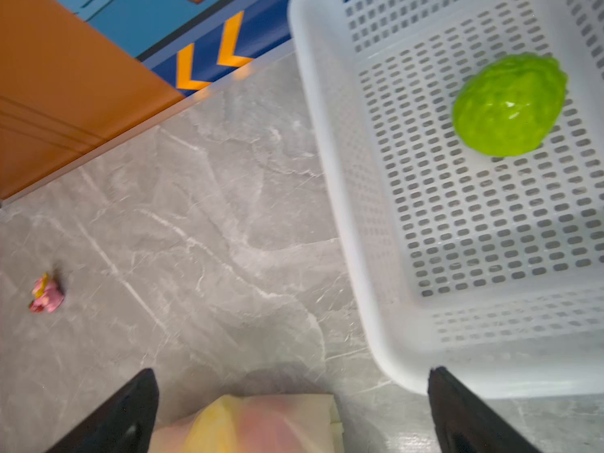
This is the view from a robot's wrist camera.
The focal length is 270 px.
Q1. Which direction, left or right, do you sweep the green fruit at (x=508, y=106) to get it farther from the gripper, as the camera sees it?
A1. Right

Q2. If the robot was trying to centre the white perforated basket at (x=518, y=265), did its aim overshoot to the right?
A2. No

